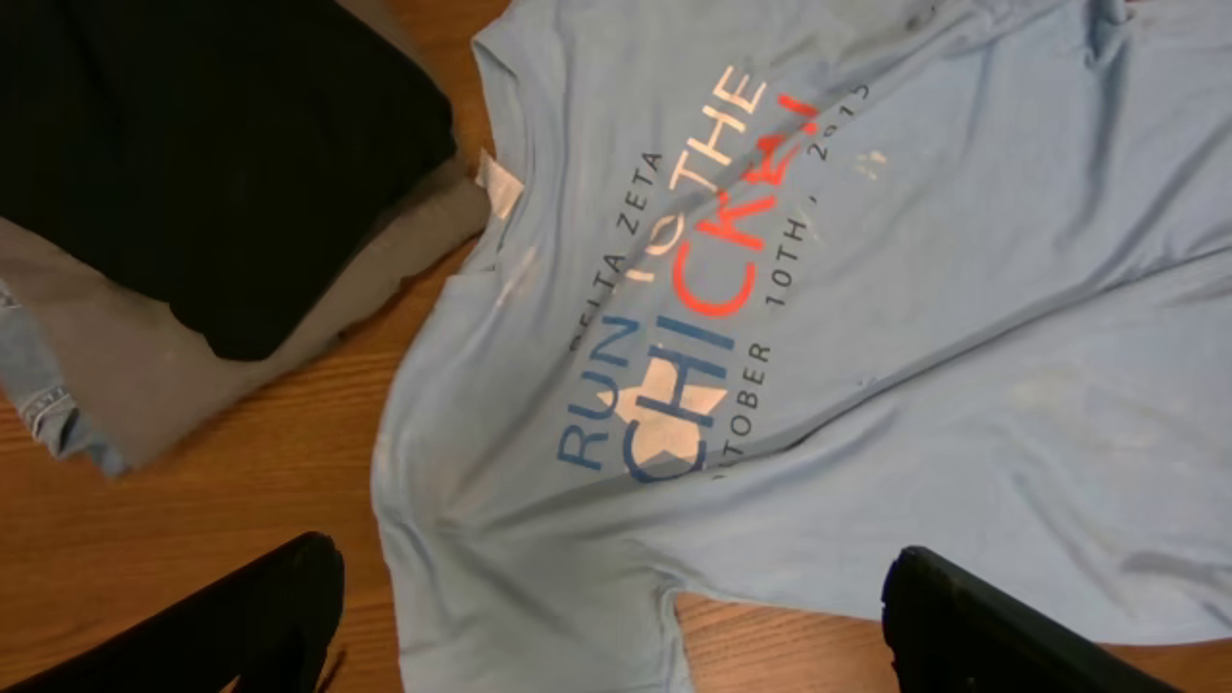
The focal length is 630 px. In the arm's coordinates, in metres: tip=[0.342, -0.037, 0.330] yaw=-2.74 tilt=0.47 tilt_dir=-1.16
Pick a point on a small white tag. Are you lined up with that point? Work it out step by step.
Small white tag: at (497, 181)
Going straight down, the gripper lands at: (617, 401)
Offset right in the image ≈ -0.083 m
Offset up in the image ≈ 0.148 m
Image right, in the arm's axes = (cos(yaw), sin(yaw)) = (cos(-2.74), sin(-2.74)) = (-0.920, -0.391)
Image up, in the arm's axes = (-sin(yaw), cos(yaw)) = (0.391, -0.920)
Move = offset right × image right + offset up × image up = -0.083 × (-0.920, -0.391) + 0.148 × (0.391, -0.920) = (0.134, -0.104) m
New position = tip + move = (0.342, -0.037) + (0.134, -0.104) = (0.476, -0.141) m
Length of the move = √(0.134² + (-0.104)²) = 0.170 m
Lined up (within 0.02 m)? 0.170 ≥ 0.02, so no
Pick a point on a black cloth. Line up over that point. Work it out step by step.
Black cloth: at (224, 126)
Going straight down, the gripper lands at: (617, 401)
Offset right in the image ≈ -0.204 m
Offset up in the image ≈ 0.147 m
Image right, in the arm's axes = (cos(yaw), sin(yaw)) = (cos(-2.74), sin(-2.74)) = (-0.920, -0.391)
Image up, in the arm's axes = (-sin(yaw), cos(yaw)) = (0.391, -0.920)
Move = offset right × image right + offset up × image up = -0.204 × (-0.920, -0.391) + 0.147 × (0.391, -0.920) = (0.245, -0.055) m
New position = tip + move = (0.342, -0.037) + (0.245, -0.055) = (0.587, -0.092) m
Length of the move = √(0.245² + (-0.055)²) = 0.251 m
Lined up to begin with (within 0.02 m)? 0.251 ≥ 0.02, so no
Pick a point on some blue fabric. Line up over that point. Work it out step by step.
Blue fabric: at (828, 335)
Going straight down, the gripper lands at: (617, 401)
Offset right in the image ≈ 0.145 m
Offset up in the image ≈ 0.048 m
Image right, in the arm's axes = (cos(yaw), sin(yaw)) = (cos(-2.74), sin(-2.74)) = (-0.920, -0.391)
Image up, in the arm's axes = (-sin(yaw), cos(yaw)) = (0.391, -0.920)
Move = offset right × image right + offset up × image up = 0.145 × (-0.920, -0.391) + 0.048 × (0.391, -0.920) = (-0.115, -0.101) m
New position = tip + move = (0.342, -0.037) + (-0.115, -0.101) = (0.227, -0.138) m
Length of the move = √((-0.115)² + (-0.101)²) = 0.153 m
Lined up to begin with (within 0.02 m)? 0.153 ≥ 0.02, so no
